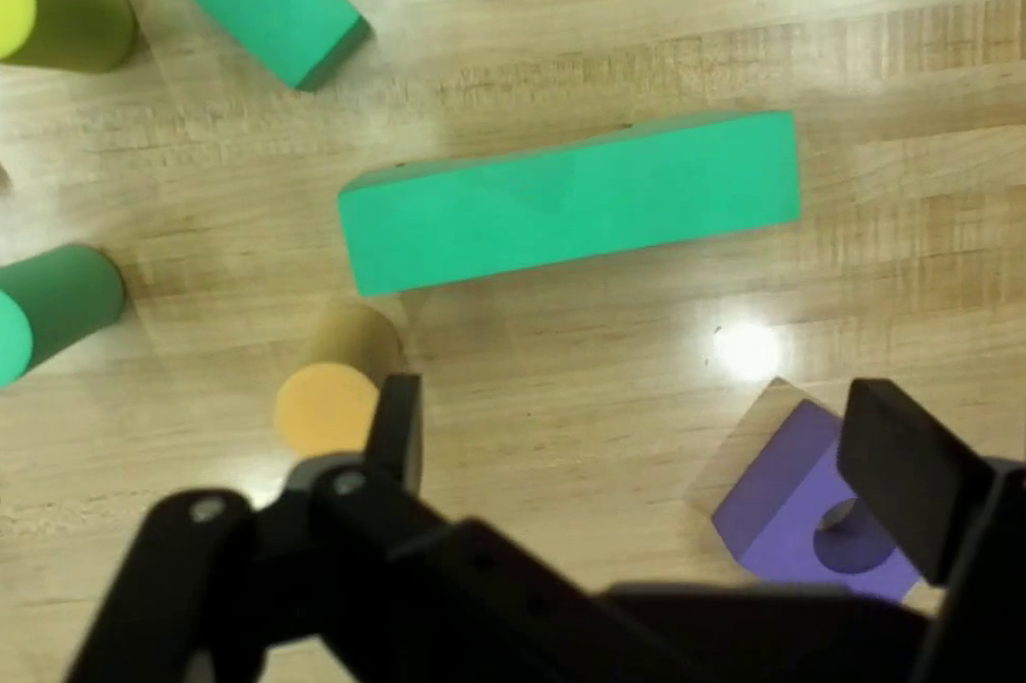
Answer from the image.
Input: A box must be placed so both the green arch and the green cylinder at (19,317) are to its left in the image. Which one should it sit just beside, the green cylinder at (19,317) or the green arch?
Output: the green arch
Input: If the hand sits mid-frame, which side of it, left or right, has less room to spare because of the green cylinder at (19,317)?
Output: left
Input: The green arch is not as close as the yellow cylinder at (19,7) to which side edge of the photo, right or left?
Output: left
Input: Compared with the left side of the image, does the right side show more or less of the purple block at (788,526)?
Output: more
